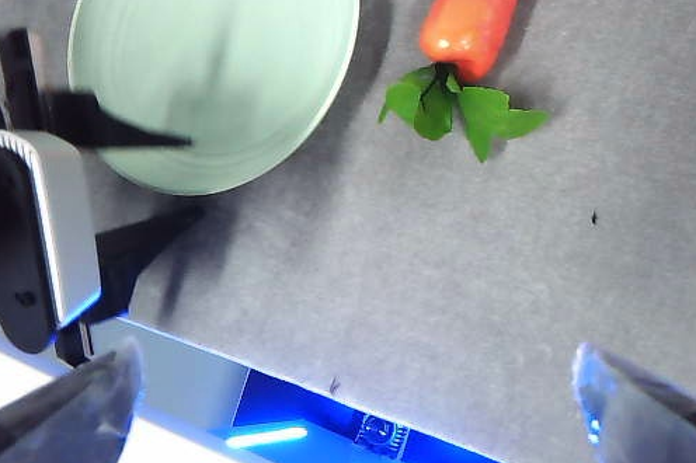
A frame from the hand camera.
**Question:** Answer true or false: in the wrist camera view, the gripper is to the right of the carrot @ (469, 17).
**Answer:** False.

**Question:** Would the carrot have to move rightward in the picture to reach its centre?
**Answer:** No.

